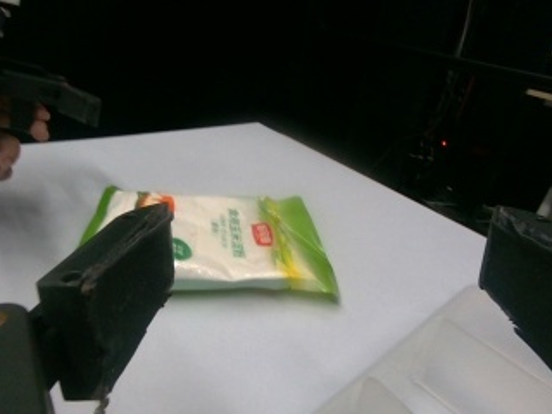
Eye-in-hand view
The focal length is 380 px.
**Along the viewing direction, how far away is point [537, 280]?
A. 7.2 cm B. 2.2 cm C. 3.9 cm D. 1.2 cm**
A

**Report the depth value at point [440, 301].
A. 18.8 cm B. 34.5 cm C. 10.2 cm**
B

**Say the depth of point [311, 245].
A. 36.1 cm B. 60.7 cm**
A

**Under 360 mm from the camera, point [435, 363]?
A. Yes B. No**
A

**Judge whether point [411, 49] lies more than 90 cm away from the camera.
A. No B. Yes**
B

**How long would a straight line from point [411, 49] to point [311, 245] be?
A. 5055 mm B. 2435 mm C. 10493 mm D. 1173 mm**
D

